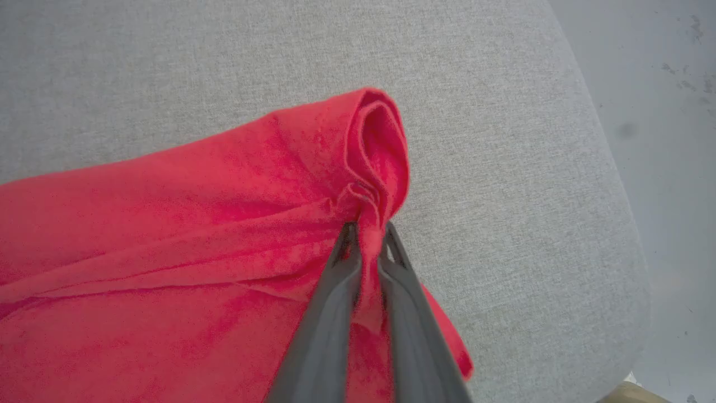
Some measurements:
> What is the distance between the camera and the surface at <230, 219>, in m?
It's roughly 0.144 m from the lens.
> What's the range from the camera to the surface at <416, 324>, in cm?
The surface at <416, 324> sits about 6.5 cm away.
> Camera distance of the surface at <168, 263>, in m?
Depth: 0.140 m.
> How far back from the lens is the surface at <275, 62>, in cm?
17.2 cm from the camera.
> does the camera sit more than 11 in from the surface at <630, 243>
no
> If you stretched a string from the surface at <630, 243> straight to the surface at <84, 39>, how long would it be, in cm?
38.0 cm
